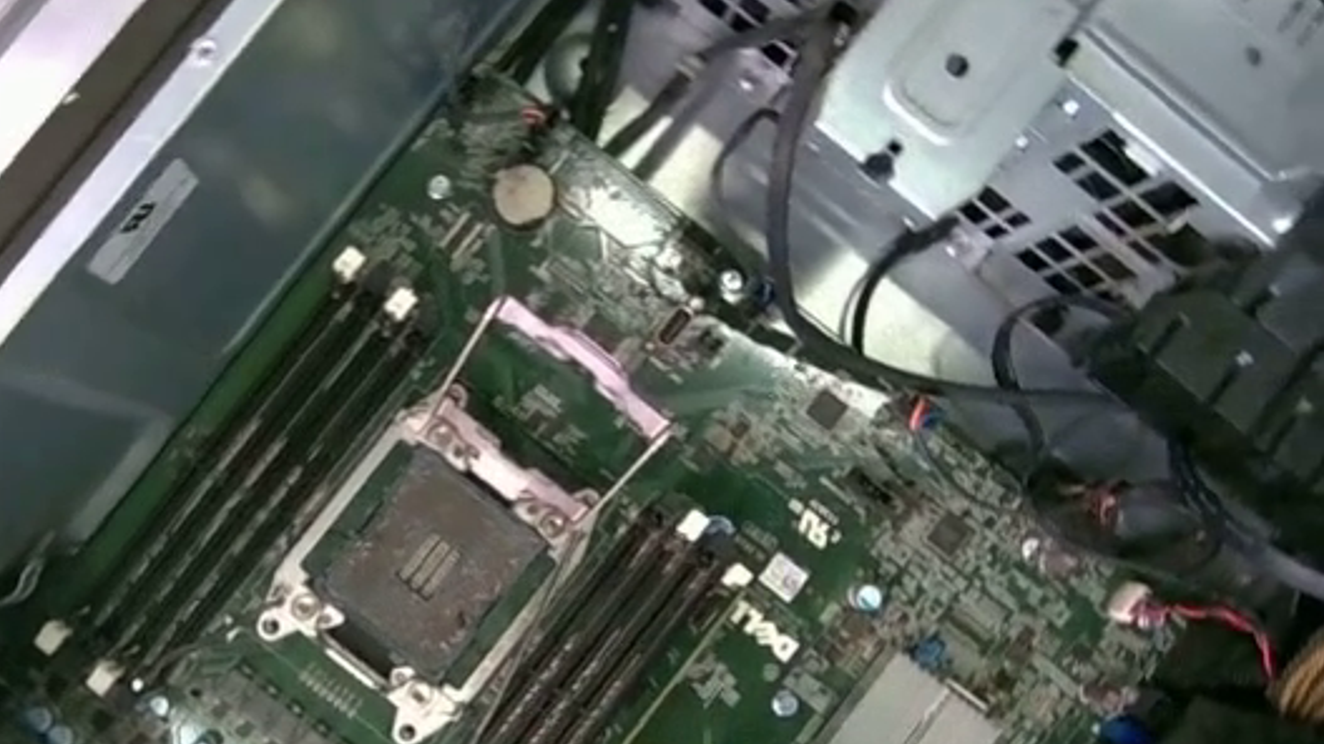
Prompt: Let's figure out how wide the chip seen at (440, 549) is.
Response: 0.049 m

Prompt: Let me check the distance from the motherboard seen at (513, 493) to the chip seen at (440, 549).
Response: 0.030 m

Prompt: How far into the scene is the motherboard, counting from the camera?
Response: 0.321 m

